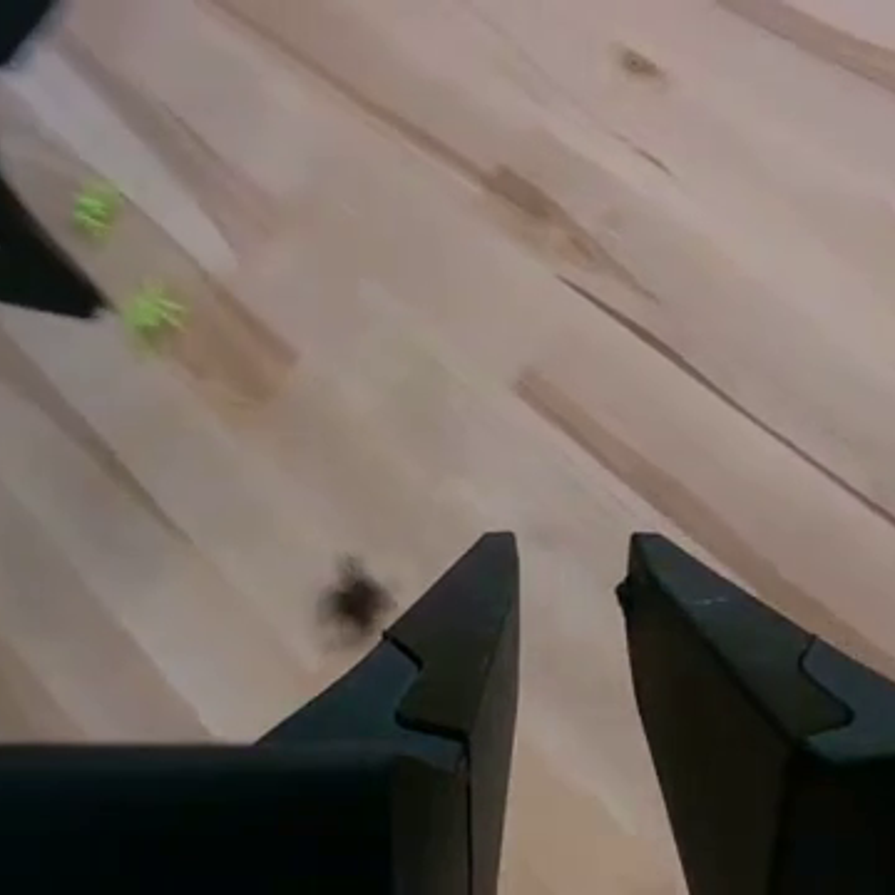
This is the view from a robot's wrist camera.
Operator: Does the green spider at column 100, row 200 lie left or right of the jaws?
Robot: Left
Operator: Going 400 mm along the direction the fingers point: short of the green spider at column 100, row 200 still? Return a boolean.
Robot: False
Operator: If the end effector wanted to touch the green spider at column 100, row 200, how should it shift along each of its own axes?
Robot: 206 mm left, 31 mm up and 303 mm forward
